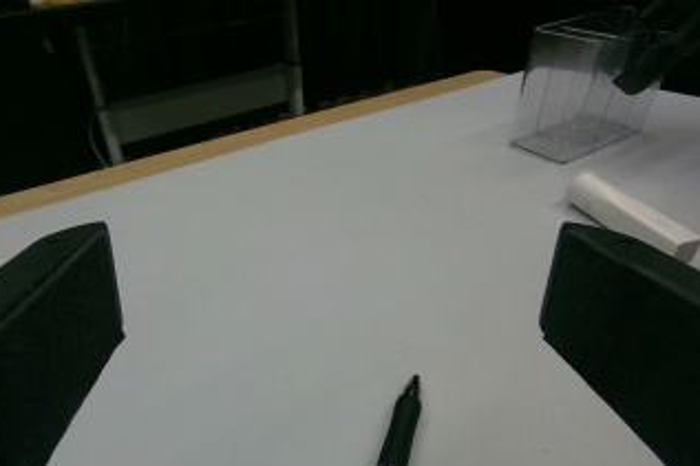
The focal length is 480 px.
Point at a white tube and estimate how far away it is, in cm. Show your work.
Pixel: (632, 213)
Edge pixels: (570, 183), (694, 255)
Size in pixels = sqrt((694 - 570)^2 + (255 - 183)^2) = 143 px
Real size: about 9.0 cm
Distance from the camera = focal length * real size / size in pixels = 480 * 9.0 / 143 = 30.2 cm
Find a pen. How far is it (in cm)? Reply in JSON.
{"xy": [394, 458], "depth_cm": 19.1}
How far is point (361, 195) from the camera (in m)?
0.396
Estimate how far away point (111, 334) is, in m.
0.089
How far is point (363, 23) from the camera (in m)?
2.618
